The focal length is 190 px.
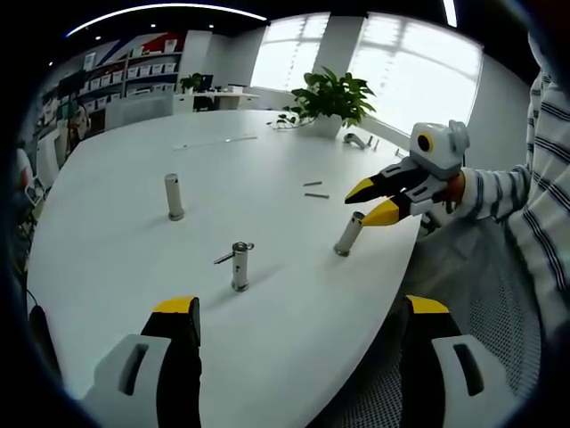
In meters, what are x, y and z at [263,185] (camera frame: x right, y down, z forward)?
(-0.066, -0.064, 0.362)

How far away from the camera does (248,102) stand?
2944 mm

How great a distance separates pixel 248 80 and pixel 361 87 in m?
3.891

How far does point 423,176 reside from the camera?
0.716 ft

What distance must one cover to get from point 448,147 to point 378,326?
0.764ft

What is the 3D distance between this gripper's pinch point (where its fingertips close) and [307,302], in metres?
0.084

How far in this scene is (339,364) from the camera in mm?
140

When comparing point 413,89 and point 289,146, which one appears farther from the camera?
point 413,89

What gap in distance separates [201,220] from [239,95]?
11.293 feet

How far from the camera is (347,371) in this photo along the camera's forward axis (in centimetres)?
13.4

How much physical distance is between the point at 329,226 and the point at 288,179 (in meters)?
0.154

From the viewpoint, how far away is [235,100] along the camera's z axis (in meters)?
2.866

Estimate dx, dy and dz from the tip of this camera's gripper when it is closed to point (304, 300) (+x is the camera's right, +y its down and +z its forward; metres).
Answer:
(0.004, 0.032, 0.077)

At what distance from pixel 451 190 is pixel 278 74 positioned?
12.926 feet

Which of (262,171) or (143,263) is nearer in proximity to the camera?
(143,263)

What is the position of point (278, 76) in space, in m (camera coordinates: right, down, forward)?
(-0.367, -2.778, 2.952)

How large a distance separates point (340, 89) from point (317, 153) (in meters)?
0.441

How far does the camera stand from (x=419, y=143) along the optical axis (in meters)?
0.195

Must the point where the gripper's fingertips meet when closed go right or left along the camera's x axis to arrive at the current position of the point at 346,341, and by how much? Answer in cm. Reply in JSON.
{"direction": "right", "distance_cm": 4.7}

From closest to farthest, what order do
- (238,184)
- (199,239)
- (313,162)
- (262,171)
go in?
(199,239)
(238,184)
(262,171)
(313,162)

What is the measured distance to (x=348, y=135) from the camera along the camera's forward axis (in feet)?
2.983

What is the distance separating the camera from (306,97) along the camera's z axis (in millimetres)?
738

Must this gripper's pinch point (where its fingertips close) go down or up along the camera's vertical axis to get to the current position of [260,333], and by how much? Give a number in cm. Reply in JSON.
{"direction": "down", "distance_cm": 5.0}

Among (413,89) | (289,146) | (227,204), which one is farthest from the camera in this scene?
(413,89)

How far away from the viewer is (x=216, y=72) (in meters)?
3.682

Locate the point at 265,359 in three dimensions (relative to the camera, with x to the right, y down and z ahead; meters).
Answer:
(-0.028, 0.127, 0.132)
